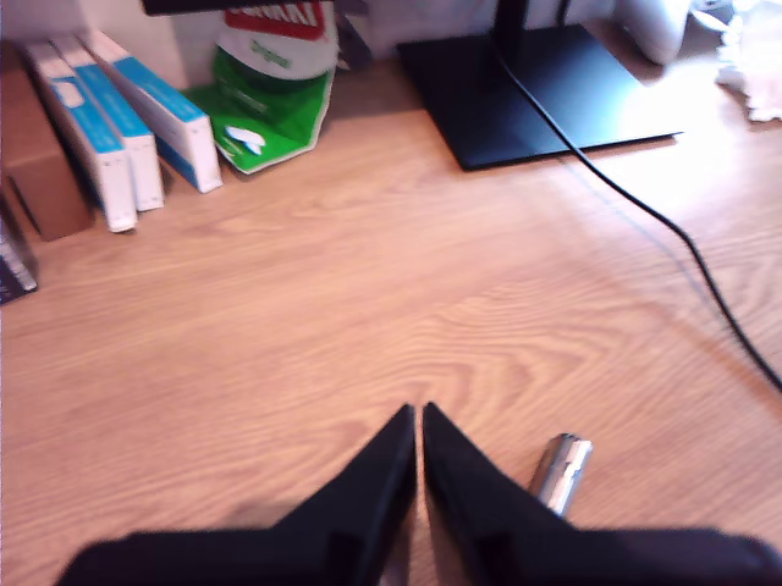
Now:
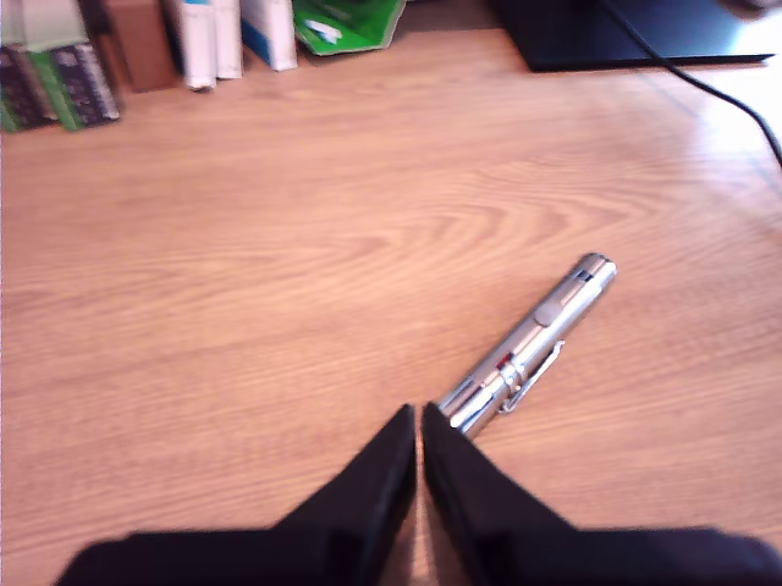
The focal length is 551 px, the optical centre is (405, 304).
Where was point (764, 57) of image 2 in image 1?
[673, 135]
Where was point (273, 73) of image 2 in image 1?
[198, 196]
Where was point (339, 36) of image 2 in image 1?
[262, 142]
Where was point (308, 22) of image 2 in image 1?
[228, 130]
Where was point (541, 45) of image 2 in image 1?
[470, 139]
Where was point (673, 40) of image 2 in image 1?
[592, 121]
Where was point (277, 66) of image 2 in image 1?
[203, 188]
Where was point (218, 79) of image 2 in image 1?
[138, 214]
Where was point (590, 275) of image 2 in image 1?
[569, 462]
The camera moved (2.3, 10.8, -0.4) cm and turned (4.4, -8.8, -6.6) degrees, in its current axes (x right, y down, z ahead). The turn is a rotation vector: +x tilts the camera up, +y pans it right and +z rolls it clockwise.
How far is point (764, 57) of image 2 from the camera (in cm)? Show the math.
In image 1: (673, 135)
Lens distortion: small
Without the rotation = (673, 135) rotated by (-4.4, 8.8, 6.6) degrees = (798, 206)
Shift in y = 206 − 57 = 149 px
Pixels from centre = 206 − 304 = -98 px
Depth = (focal length × move down − pixels from centre × move ahead) / shift = (551 × 10.8 − (-98) × (-0.4)) / 149 = (5950.8 − 39.2) / 149 = 5911.6 / 149 = 39.7 cm
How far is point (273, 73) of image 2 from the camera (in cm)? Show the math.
In image 1: (198, 196)
Lens distortion: small
Without the rotation = (198, 196) rotated by (-4.4, 8.8, 6.6) degrees = (302, 226)
Shift in y = 226 − 73 = 153 px
Pixels from centre = 226 − 304 = -78 px
Depth = (focal length × move down − pixels from centre × move ahead) / shift = (551 × 10.8 − (-78) × (-0.4)) / 153 = (5950.8 − 31.2) / 153 = 5919.6 / 153 = 38.7 cm
